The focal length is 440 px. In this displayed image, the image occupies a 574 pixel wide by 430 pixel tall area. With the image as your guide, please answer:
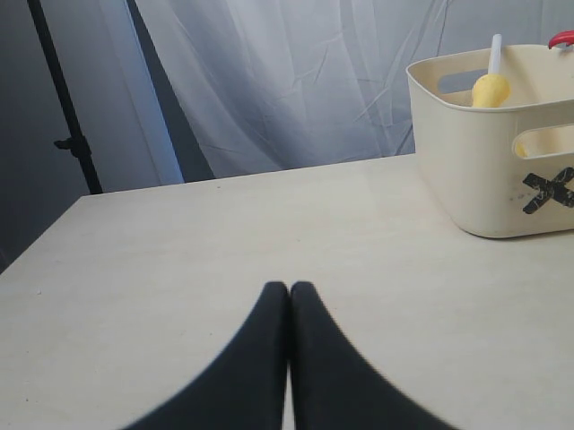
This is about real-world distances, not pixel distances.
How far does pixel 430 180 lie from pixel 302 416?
50.7 cm

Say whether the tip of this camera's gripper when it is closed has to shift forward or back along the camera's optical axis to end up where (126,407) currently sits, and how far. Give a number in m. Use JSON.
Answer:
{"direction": "forward", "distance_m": 0.224}

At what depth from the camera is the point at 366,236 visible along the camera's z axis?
49.4cm

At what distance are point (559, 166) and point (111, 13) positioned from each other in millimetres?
771

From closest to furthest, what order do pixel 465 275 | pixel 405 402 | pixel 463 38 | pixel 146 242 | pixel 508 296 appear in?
pixel 405 402
pixel 508 296
pixel 465 275
pixel 146 242
pixel 463 38

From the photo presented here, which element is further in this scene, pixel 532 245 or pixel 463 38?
pixel 463 38

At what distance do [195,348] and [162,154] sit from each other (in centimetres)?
65.3

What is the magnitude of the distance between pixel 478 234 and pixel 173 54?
0.639 m

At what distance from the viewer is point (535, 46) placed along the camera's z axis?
0.552 meters

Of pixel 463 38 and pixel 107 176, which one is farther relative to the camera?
pixel 107 176

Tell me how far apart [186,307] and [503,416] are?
283 mm

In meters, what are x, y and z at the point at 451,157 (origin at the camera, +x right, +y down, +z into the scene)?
(0.166, -0.038, 0.443)

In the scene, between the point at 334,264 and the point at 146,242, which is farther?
the point at 146,242

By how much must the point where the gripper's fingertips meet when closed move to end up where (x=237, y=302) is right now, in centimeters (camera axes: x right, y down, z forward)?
(-4.9, 7.3, 31.1)

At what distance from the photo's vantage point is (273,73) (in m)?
0.793

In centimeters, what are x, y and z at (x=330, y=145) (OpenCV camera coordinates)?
(8.6, -9.5, 84.7)

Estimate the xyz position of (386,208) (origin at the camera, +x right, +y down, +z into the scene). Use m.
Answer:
(0.123, 0.016, 0.540)

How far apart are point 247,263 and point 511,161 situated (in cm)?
28.0

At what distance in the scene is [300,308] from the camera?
98mm

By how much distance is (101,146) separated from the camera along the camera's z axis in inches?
37.15

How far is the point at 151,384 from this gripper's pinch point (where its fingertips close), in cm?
28.9

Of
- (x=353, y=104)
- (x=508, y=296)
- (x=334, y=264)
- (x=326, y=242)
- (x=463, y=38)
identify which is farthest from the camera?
(x=353, y=104)

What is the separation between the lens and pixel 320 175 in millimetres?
657

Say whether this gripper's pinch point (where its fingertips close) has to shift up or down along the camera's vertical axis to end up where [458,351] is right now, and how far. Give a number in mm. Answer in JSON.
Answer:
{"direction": "down", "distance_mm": 88}

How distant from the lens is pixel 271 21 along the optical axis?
0.742 meters

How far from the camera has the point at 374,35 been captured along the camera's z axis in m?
0.729

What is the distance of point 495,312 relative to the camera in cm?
36.8
